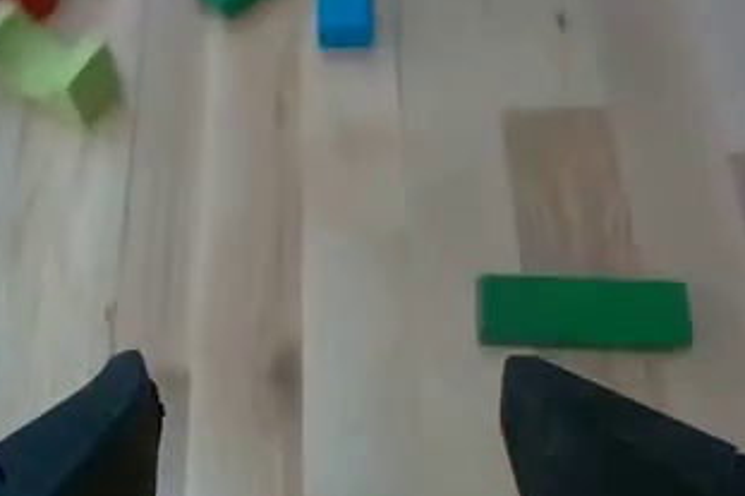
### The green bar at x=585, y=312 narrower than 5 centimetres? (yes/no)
yes

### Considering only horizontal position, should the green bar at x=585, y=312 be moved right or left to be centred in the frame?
left

